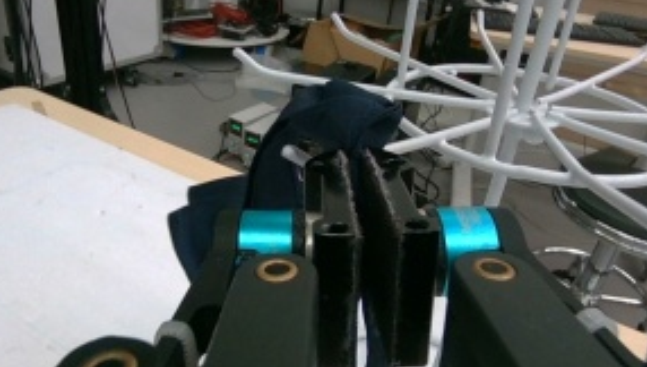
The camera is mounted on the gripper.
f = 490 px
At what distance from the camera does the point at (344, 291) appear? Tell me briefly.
Somewhere near 0.3 feet.
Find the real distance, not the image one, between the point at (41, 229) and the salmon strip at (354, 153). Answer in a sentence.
I don't see a salmon strip.
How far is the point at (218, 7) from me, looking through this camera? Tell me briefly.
Somewhere near 9.5 feet.
